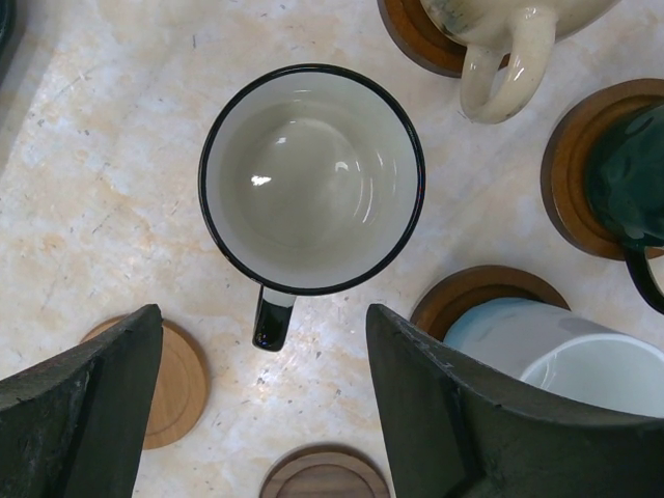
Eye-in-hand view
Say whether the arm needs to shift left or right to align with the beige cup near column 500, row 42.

Right.

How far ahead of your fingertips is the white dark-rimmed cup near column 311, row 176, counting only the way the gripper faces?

0.129 meters.

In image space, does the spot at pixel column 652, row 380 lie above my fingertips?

No.

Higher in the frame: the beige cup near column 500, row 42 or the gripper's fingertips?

The beige cup near column 500, row 42.

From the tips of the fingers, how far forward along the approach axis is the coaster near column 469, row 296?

0.079 meters.

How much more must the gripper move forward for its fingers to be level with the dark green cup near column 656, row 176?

0.088 meters.

